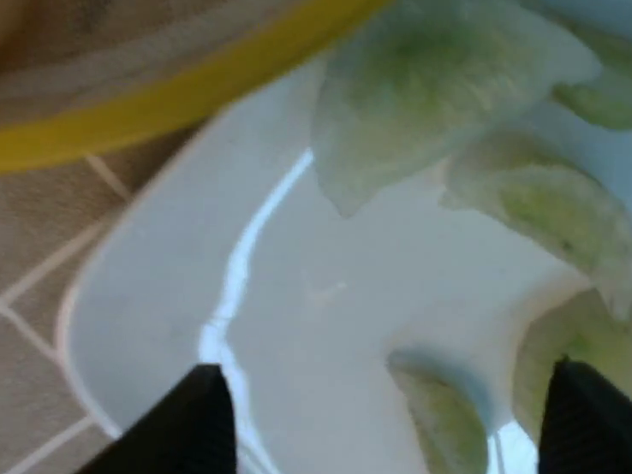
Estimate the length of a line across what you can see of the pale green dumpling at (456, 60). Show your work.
Real span ≈ 5.6 cm
Endpoints: (312, 143), (536, 15)
Span in the image = √((536 - 312)² + (143 - 15)²) = 258 px
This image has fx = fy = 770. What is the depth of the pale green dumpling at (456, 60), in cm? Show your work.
Depth = focal length × real span / span in the image = 770 × 5.6 / 258 = 16.7 cm
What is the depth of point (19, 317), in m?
0.200
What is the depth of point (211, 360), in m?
0.196
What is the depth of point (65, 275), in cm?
19.6
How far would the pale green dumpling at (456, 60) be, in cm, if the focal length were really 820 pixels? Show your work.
Depth = focal length × real span / span in the image = 820 × 5.6 / 258 = 17.8 cm
